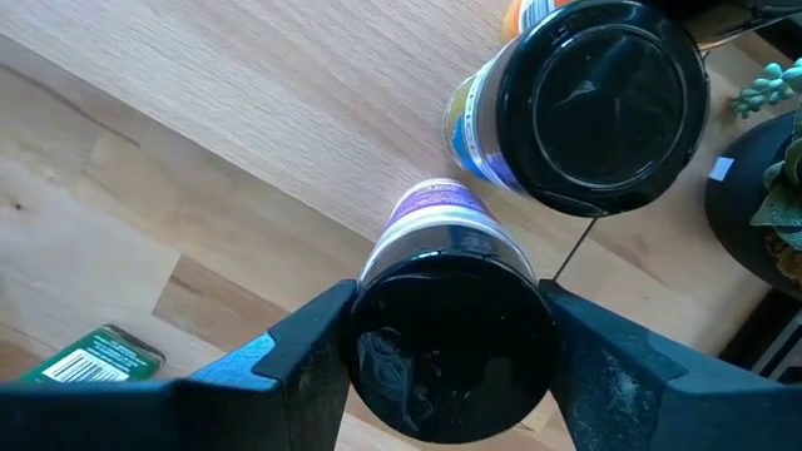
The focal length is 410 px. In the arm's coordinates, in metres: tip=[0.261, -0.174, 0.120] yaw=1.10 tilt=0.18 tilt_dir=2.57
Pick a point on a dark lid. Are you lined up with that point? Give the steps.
Dark lid: at (453, 348)
Where the gripper would land: (448, 296)
Error right in the picture ≈ -0.003 m
Error up in the picture ≈ -0.001 m
Picture right, in the arm's axes = (cos(yaw), sin(yaw)) = (cos(1.10), sin(1.10)) = (0.454, 0.891)
Picture up, in the arm's axes = (-sin(yaw), cos(yaw)) = (-0.891, 0.454)
Move = error right · picture right + error up · picture up = -0.003 · (0.454, 0.891) + (-0.001) · (-0.891, 0.454) = (0.000, -0.003) m
Goal = tip + move = (0.261, -0.174) + (0.000, -0.003) = (0.261, -0.177) m
Distance to move = √(0.000² + (-0.003)²) = 0.003 m
Lined up (within 0.02 m)? 0.003 < 0.02, so yes
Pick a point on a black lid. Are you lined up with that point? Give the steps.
Black lid: at (603, 104)
Where the gripper would land: (448, 296)
Error right in the picture ≈ 0.026 m
Error up in the picture ≈ 0.047 m
Picture right, in the arm's axes = (cos(yaw), sin(yaw)) = (cos(1.10), sin(1.10)) = (0.454, 0.891)
Picture up, in the arm's axes = (-sin(yaw), cos(yaw)) = (-0.891, 0.454)
Move = error right · picture right + error up · picture up = 0.026 · (0.454, 0.891) + 0.047 · (-0.891, 0.454) = (-0.030, 0.045) m
Goal = tip + move = (0.261, -0.174) + (-0.030, 0.045) = (0.231, -0.129) m
Distance to move = √((-0.030)² + 0.045²) = 0.054 m
Lined up (within 0.02 m)? 0.054 ≥ 0.02, so no
